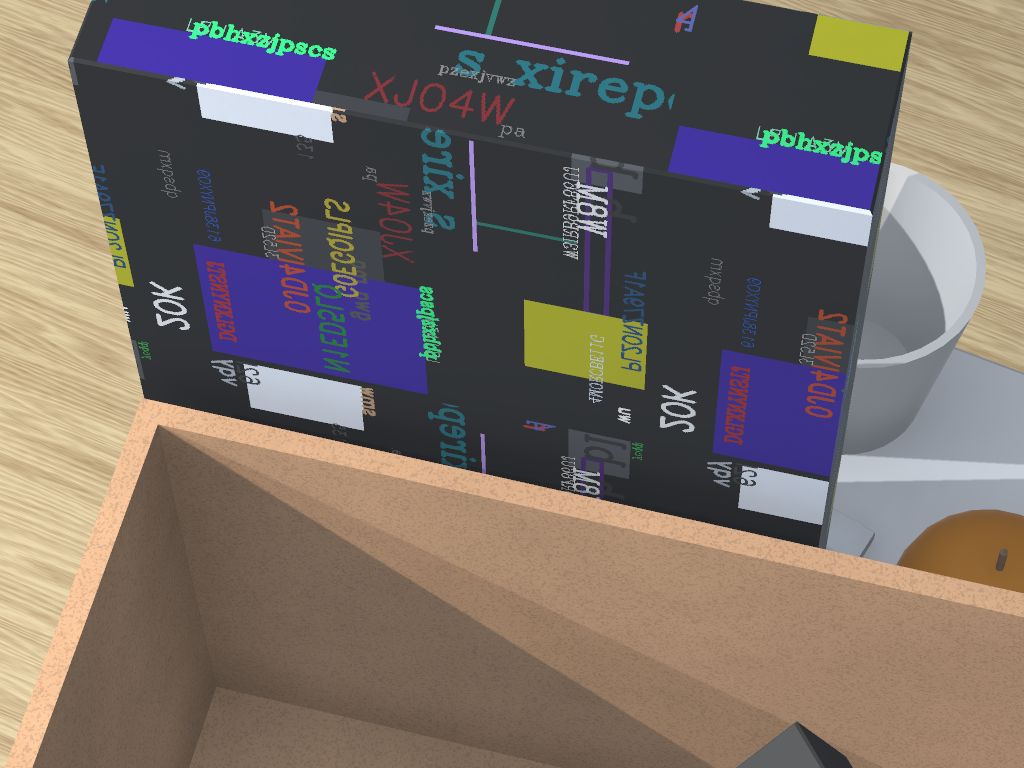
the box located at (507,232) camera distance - 73 cm
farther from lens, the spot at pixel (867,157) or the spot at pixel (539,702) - the spot at pixel (539,702)
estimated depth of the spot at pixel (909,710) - 85 cm
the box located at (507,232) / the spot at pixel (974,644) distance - 18 cm
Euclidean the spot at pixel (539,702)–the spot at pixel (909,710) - 12 cm
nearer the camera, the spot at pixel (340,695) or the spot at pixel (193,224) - the spot at pixel (193,224)
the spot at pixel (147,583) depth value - 85 cm
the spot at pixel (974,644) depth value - 81 cm
